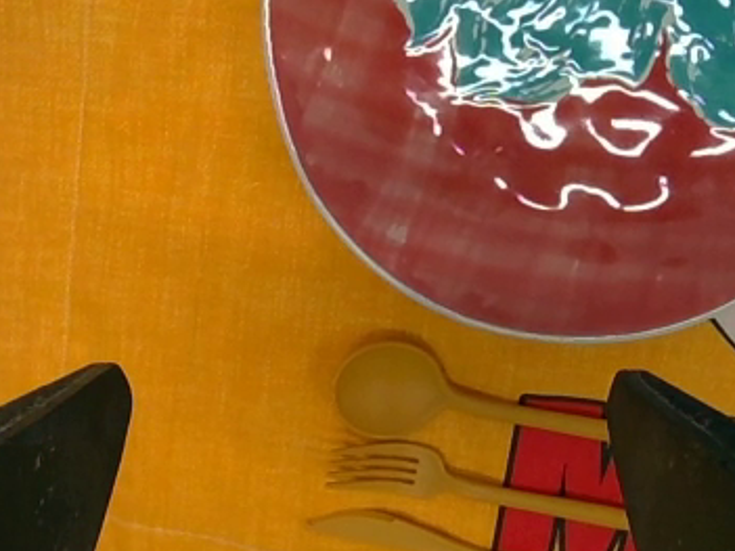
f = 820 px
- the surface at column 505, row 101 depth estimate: 11.5 in.
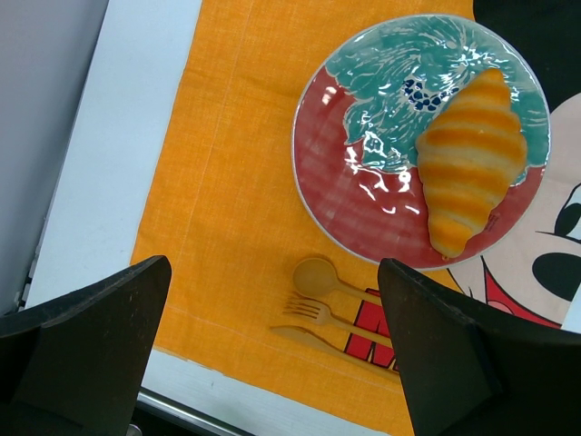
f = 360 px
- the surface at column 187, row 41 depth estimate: 13.3 in.
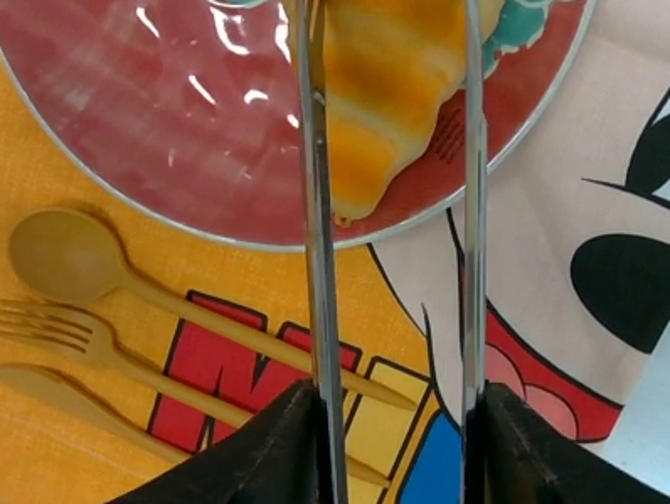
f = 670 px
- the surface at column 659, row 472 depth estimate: 10.0 in.
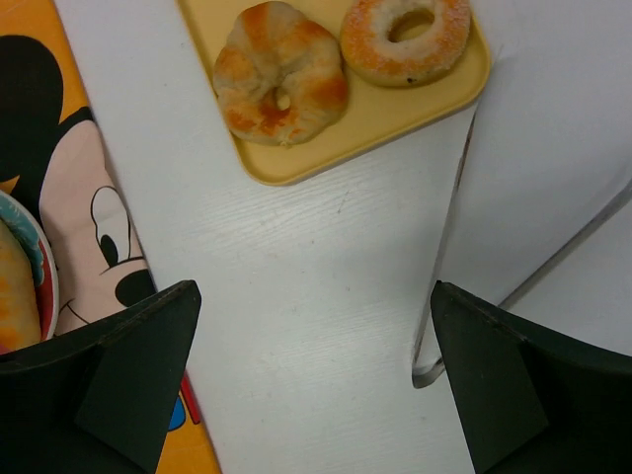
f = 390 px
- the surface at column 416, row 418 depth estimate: 13.3 in.
